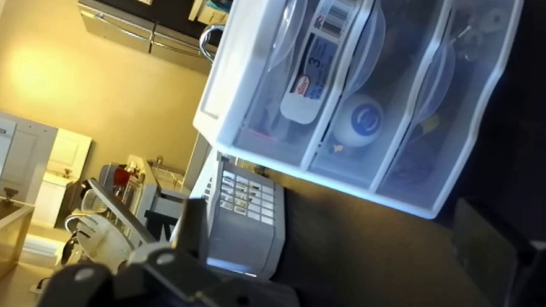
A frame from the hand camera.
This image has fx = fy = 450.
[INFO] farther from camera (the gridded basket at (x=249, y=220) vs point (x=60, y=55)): Point (x=60, y=55)
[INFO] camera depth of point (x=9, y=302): 180.9 centimeters
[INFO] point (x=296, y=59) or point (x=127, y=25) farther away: Point (x=127, y=25)
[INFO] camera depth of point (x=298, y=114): 30.0 centimeters
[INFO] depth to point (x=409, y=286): 33.5 centimeters
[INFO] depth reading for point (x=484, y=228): 14.1 centimeters
